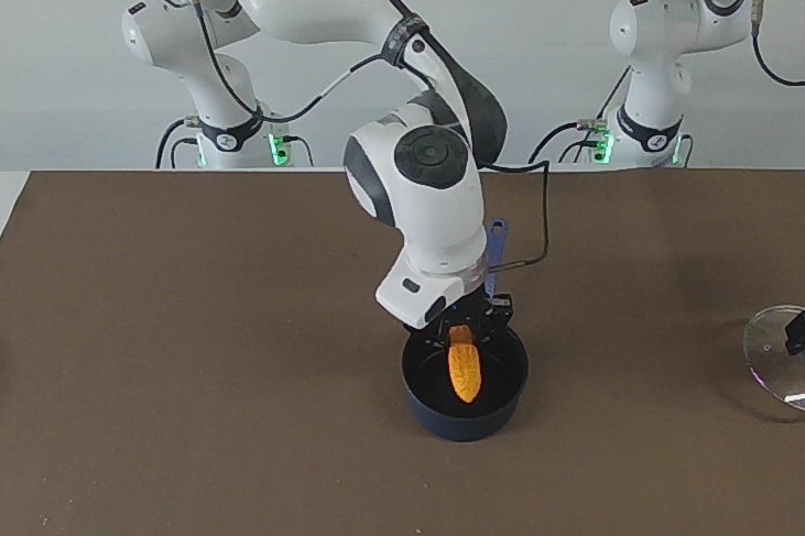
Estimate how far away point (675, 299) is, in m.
1.077
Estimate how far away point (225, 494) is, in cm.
88.3
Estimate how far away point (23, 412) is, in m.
0.946
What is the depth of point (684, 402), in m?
0.974
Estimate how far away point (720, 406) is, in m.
0.968
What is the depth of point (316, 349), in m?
1.016
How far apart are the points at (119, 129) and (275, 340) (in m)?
1.244
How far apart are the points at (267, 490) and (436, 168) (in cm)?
51.3
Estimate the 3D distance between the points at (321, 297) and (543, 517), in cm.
47.6
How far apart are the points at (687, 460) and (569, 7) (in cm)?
120.9
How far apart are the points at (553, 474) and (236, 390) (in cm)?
46.3
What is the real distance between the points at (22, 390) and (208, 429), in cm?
28.2
